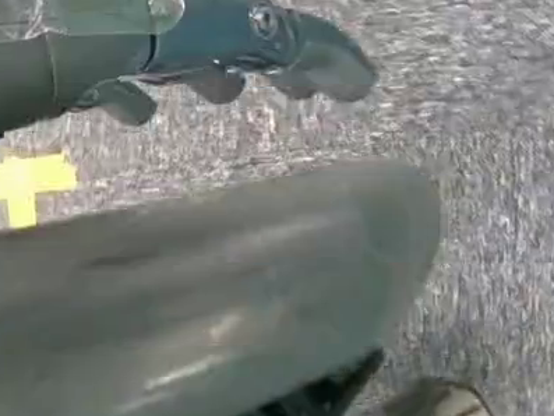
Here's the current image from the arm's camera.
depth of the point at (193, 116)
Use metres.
Its depth is about 0.743 m.
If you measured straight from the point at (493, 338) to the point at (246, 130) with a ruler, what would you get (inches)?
Straight line: 14.1 in.
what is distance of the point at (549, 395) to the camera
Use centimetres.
I'd say 60.7 cm.
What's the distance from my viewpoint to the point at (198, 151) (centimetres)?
Maybe 73.7 cm.
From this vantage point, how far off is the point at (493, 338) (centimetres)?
62.6 cm from the camera.
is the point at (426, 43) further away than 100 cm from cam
No
